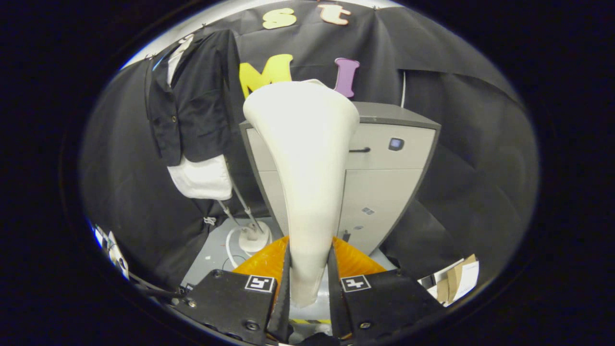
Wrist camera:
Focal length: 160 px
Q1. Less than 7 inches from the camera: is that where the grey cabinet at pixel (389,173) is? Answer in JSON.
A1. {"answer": false}

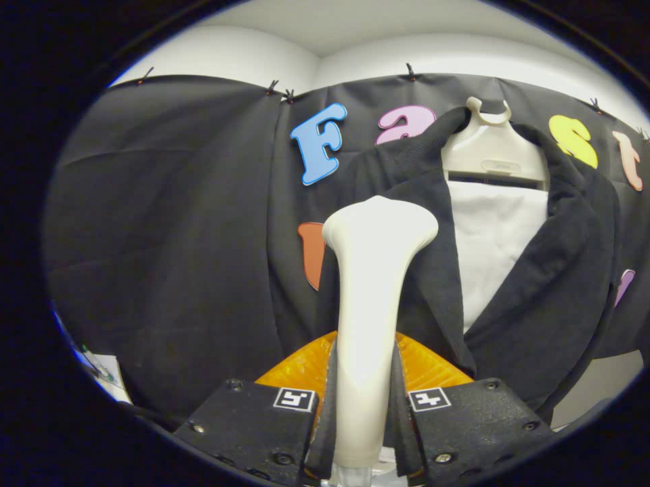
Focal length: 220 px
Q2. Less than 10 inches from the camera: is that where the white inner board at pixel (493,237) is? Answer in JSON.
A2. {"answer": true}

